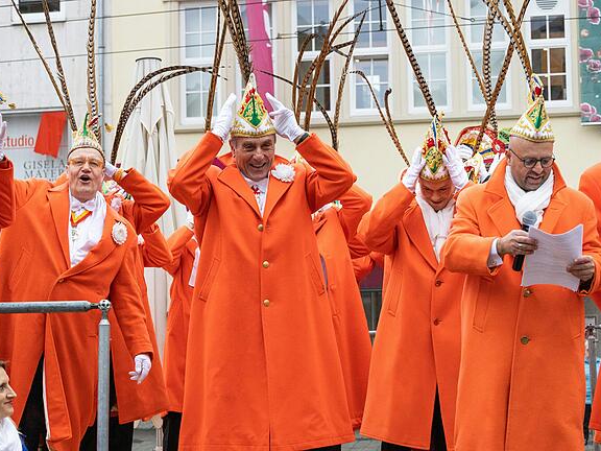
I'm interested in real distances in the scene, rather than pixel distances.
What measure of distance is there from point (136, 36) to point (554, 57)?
6260mm

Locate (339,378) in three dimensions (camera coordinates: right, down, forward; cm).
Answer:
(20, 79, 670)

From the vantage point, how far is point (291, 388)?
257 inches

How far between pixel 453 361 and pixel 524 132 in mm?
1528

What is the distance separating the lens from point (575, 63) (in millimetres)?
18538

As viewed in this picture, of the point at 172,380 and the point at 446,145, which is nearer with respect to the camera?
the point at 446,145

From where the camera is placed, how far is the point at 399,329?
7.10 meters

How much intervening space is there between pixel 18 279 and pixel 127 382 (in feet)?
2.76

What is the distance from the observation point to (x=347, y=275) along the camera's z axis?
8784mm

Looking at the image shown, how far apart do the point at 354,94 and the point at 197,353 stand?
12922 mm

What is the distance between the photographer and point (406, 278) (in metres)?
7.15

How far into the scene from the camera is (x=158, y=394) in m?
7.37

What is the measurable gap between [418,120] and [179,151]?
141 inches

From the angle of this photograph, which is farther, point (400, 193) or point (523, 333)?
point (400, 193)

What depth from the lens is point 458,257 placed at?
5839 millimetres

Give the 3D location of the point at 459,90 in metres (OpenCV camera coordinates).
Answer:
(2.31, -1.96, 18.89)

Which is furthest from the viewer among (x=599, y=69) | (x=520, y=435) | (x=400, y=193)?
(x=599, y=69)

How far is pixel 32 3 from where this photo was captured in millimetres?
20357

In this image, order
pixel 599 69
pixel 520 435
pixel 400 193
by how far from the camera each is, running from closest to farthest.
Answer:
pixel 520 435 < pixel 400 193 < pixel 599 69

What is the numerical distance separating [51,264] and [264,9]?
12.5 m

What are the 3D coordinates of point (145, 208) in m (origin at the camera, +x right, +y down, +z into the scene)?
(-0.96, -0.11, 7.98)

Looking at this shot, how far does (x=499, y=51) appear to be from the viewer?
61.8 ft

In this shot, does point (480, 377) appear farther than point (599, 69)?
No
